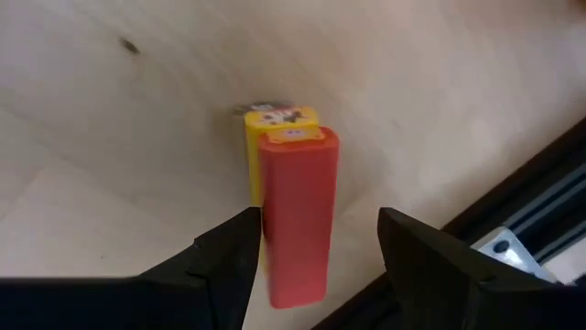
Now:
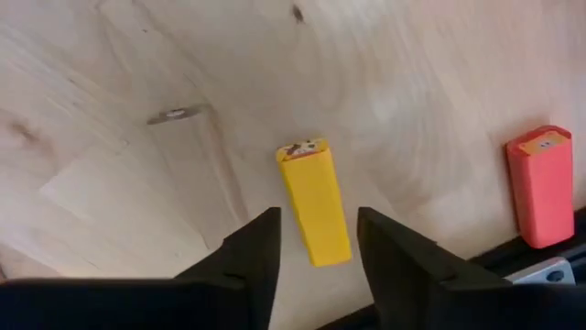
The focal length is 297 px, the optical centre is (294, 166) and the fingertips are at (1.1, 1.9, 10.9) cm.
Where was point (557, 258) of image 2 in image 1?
[500, 227]
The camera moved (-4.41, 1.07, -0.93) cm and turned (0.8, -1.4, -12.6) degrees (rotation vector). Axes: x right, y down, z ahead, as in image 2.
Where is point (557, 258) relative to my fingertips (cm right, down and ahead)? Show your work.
Same point in image 1: (500, 227)
Lens distortion: small
With the camera's turn undone = (500, 227) rotated by (-0.8, 1.4, 12.6) degrees = (492, 278)
Disparity in x = 492 - 557 = -65 px
Pixels from centre = 492 - 294 = 198 px
Depth = (focal length * move right - pixels from centre * move ahead) / disparity = (297 * (-4.41) - 198 * (-0.93)) / (-65) = (-1309.77 - (-184.14)) / (-65) = -1125.63 / (-65) = 17.3 cm
Right of the camera ~ 15.5 cm
Down from the camera ~ 5.4 cm
From the fingertips = (right, down, depth) - fingertips = (15.5, 5.4, 17.3) - (1.1, 1.9, 10.9) = (14.4, 3.5, 6.4) cm
Would the fingertips close on that exact spot? no
